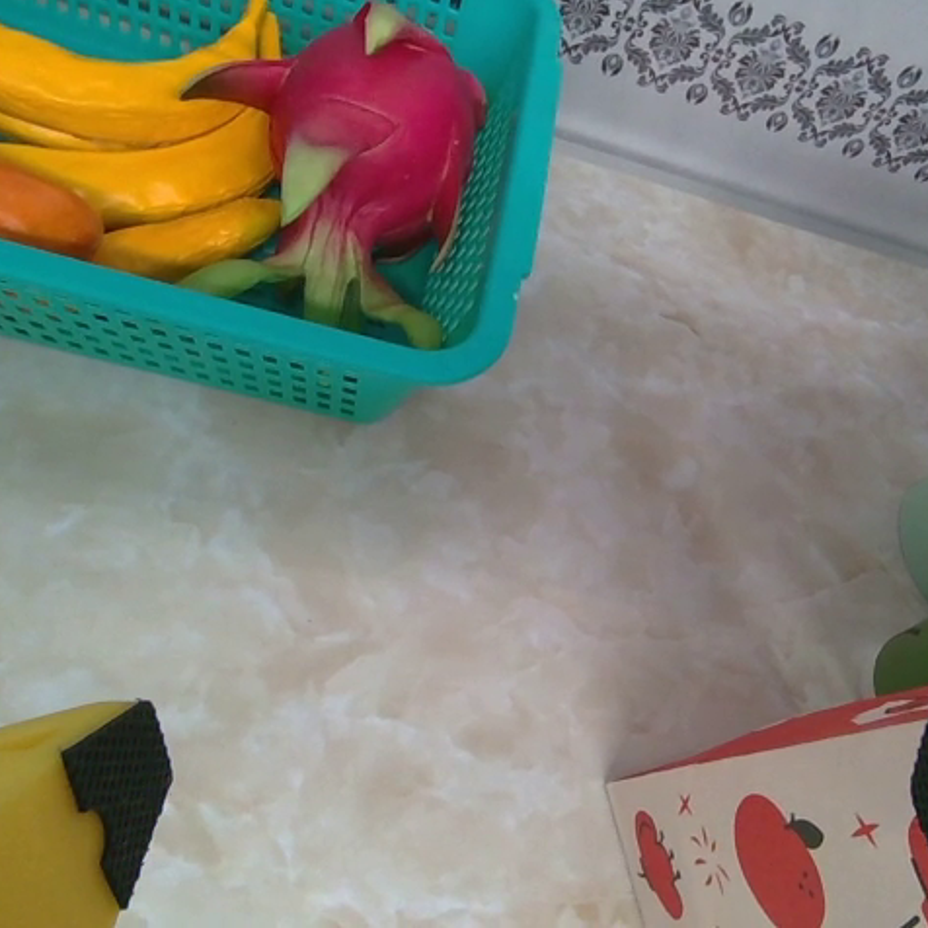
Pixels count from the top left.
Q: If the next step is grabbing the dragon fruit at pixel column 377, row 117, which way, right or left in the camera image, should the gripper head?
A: left
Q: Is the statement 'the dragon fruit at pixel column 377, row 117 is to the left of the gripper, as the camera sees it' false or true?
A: true
